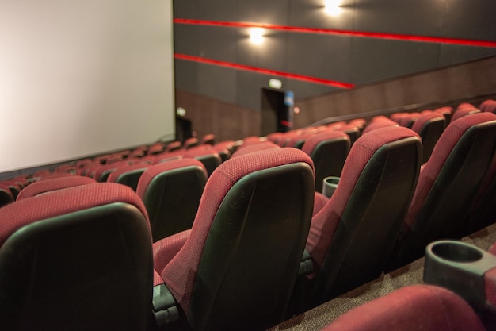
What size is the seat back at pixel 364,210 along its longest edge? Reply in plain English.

around 0.70 meters

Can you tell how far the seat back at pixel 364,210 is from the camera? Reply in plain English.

2.57 meters from the camera.

